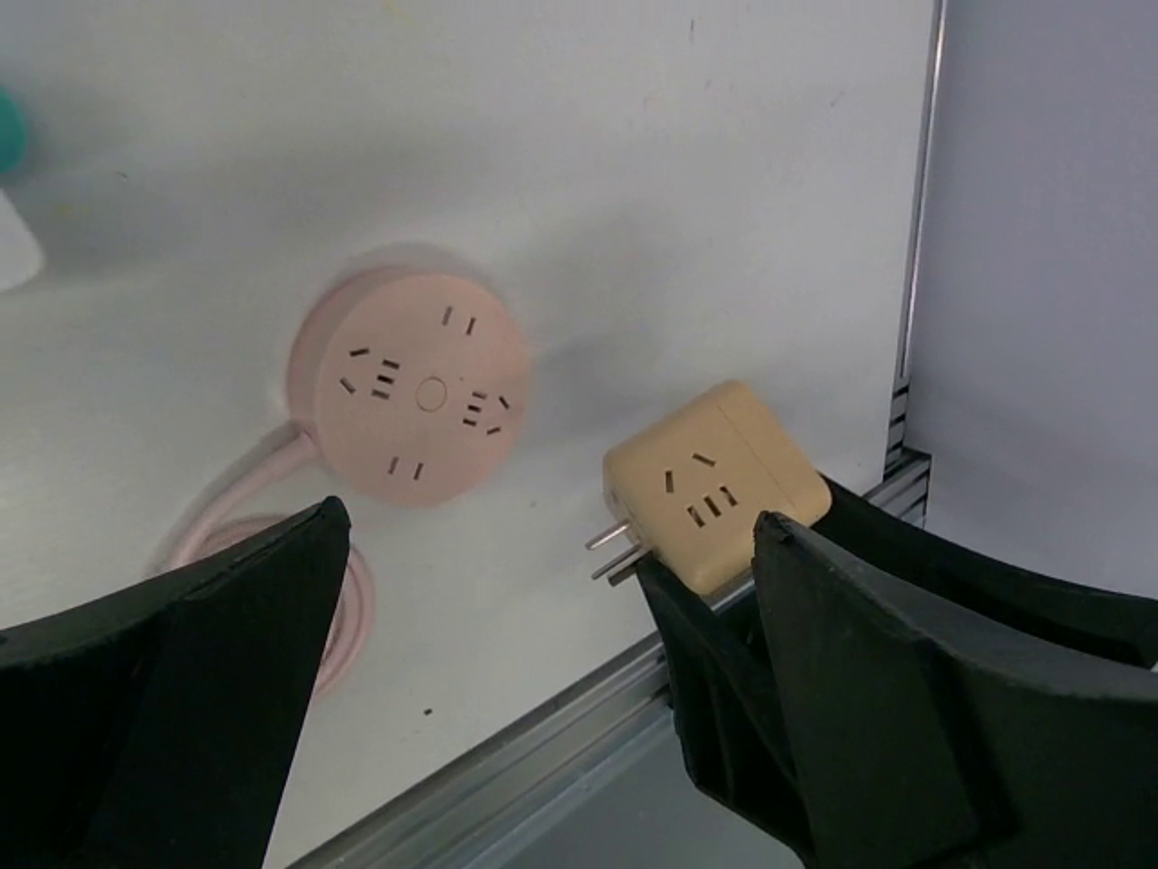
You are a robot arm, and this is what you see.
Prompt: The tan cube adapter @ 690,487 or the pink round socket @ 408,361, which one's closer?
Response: The tan cube adapter

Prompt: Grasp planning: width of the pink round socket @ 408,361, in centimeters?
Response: 10.3 centimeters

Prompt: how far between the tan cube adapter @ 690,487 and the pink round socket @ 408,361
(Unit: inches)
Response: 5.0 inches

